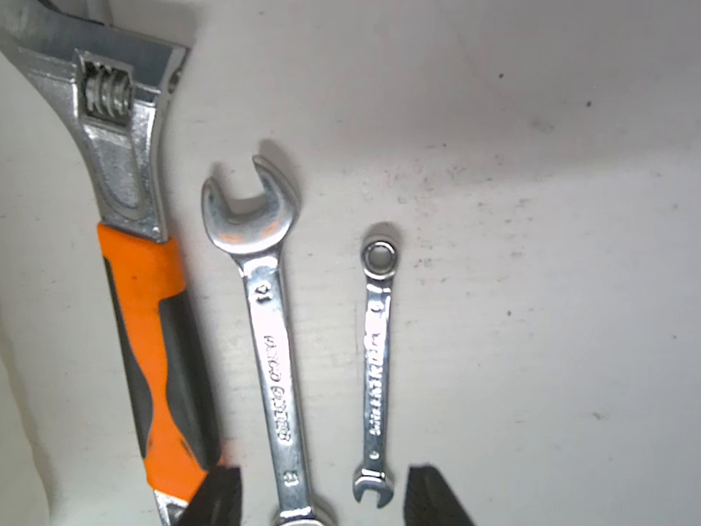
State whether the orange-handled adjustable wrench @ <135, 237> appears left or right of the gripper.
left
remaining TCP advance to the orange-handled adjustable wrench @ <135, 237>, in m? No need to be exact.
0.07
